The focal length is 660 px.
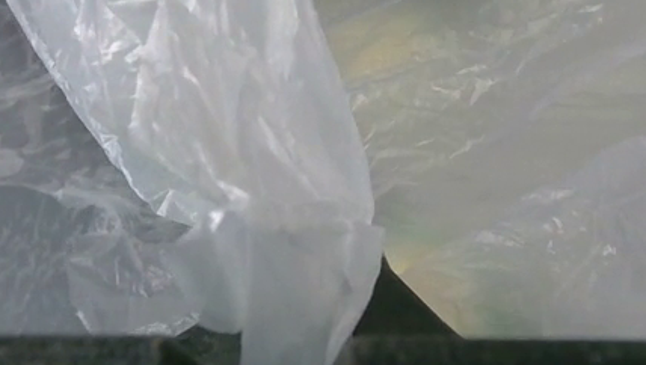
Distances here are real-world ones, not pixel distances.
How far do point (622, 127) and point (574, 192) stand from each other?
3.4 centimetres

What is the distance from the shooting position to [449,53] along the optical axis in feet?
0.972

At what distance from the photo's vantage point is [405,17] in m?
0.302

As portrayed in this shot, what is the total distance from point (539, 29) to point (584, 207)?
0.260 feet

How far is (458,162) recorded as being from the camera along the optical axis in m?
0.287

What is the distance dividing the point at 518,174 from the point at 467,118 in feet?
0.109

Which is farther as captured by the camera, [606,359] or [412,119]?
[412,119]

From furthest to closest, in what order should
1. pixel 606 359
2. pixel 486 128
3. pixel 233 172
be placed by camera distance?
pixel 486 128 → pixel 233 172 → pixel 606 359

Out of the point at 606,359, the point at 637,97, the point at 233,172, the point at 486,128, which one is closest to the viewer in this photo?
the point at 606,359

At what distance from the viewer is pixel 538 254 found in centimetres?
27.6

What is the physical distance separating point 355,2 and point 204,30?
0.215 metres

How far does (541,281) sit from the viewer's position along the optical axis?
275mm

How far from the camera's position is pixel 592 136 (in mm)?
269

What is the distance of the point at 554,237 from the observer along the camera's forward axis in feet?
0.898

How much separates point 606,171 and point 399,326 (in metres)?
0.214

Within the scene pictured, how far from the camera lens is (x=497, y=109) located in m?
0.282

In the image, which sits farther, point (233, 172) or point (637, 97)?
point (637, 97)

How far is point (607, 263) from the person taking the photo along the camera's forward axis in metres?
0.267

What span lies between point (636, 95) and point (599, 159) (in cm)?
3.0

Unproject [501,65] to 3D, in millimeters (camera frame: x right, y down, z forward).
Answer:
(80, -52, 285)

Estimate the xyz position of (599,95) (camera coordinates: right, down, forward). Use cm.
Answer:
(11.7, -3.6, 26.6)

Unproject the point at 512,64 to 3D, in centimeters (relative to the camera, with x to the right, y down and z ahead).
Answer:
(8.4, -5.2, 28.3)
